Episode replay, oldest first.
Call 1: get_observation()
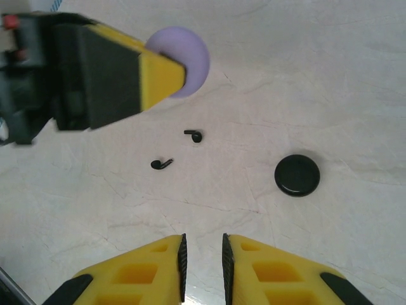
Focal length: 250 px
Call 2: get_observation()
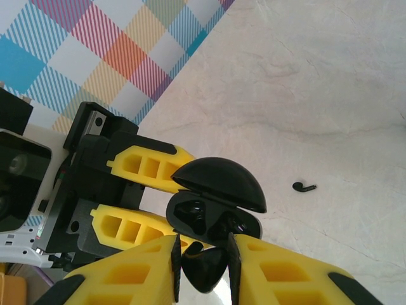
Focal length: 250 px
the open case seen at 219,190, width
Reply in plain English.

Approximately 4 cm.

